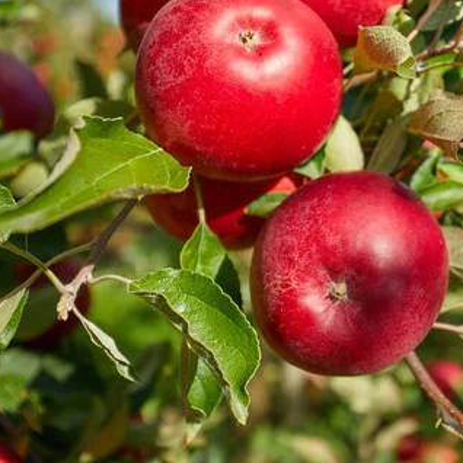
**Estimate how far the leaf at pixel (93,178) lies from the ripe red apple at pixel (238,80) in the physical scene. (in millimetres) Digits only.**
73

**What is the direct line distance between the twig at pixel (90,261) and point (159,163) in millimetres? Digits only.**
55

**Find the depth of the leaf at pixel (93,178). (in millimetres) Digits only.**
414

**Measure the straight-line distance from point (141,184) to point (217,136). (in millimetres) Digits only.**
49

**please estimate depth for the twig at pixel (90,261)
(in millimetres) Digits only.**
462

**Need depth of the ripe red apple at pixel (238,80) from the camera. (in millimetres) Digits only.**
460

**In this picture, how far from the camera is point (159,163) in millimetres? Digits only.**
435

